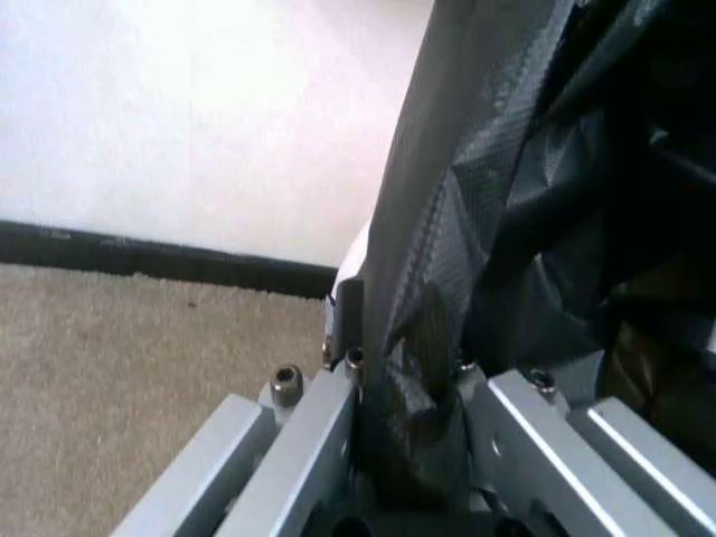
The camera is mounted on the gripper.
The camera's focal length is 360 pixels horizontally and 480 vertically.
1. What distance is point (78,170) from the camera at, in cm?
Approximately 39 cm.
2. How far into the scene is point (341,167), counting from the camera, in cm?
The depth is 44 cm.
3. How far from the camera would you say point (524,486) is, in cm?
Estimated at 7 cm.
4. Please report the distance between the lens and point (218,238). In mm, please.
Around 485 mm.
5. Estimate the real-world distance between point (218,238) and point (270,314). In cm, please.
Somewhere around 11 cm.
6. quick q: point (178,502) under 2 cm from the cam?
nope
